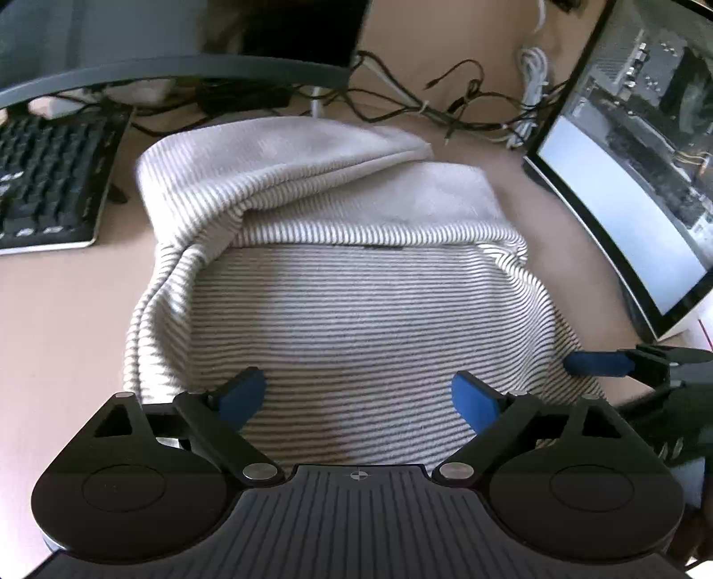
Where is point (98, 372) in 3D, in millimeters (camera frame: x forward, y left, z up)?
(131, 131, -39)

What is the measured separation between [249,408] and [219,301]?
2.63 inches

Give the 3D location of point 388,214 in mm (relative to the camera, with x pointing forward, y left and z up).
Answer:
(256, -25, 62)

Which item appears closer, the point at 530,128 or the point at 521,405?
the point at 521,405

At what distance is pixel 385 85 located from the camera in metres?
0.37

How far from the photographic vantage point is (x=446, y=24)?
0.32m

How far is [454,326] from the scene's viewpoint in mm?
205

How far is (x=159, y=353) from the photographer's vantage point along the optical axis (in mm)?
127

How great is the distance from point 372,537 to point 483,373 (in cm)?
15.8

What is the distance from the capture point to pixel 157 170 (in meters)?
0.18

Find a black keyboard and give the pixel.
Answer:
(44, 187)

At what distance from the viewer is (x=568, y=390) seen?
0.20 metres

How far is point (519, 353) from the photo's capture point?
191 millimetres

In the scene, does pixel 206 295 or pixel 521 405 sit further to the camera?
pixel 206 295

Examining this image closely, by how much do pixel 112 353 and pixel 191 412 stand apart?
0.10 m

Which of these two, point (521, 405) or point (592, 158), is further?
point (592, 158)

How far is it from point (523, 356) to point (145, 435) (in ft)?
0.65

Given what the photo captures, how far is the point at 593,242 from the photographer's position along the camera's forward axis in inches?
15.15

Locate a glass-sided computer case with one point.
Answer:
(633, 178)
